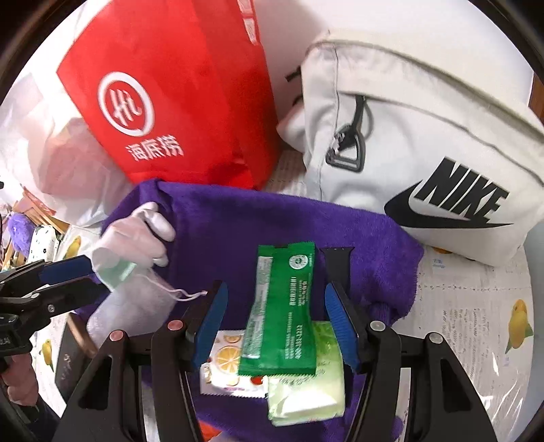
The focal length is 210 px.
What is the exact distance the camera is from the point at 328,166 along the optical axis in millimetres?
170

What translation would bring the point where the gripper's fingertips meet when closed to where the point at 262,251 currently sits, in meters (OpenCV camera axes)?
(-0.015, -0.017, 0.075)

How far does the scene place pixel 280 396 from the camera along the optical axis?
11.4 centimetres

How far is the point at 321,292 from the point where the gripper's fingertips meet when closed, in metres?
0.062

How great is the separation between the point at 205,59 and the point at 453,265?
11.56 inches

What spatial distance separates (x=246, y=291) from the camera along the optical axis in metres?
0.186

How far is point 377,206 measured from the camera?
16.6 cm

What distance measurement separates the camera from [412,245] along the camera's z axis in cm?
15.5

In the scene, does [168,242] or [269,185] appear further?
[269,185]

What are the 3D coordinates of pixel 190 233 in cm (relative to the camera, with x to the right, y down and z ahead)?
(-10.0, 0.3, 22.9)

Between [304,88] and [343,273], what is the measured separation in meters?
0.172

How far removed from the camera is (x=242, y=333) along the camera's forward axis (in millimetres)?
164

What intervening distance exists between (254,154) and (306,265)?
0.123 metres

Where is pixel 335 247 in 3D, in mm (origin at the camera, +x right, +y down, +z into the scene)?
(55, 15, 190)

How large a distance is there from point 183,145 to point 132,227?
0.103 meters

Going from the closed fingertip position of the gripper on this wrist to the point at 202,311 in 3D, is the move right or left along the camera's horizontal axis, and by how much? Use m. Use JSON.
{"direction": "left", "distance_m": 0.034}

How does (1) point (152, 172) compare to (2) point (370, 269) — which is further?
(1) point (152, 172)

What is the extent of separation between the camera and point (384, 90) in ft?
0.370

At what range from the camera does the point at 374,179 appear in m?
0.150

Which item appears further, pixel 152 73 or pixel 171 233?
pixel 171 233

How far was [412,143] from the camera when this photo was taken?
11.9 centimetres

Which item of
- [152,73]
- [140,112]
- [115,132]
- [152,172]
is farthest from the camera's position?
[152,172]

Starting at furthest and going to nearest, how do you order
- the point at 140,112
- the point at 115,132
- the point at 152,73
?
the point at 115,132
the point at 140,112
the point at 152,73

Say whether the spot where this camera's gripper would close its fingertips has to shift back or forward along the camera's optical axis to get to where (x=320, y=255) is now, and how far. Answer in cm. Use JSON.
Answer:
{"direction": "forward", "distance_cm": 6.3}

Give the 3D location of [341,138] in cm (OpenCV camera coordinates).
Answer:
(5.3, -7.6, 15.3)

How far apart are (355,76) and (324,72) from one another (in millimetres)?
29

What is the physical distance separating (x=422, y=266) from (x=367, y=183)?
103 millimetres
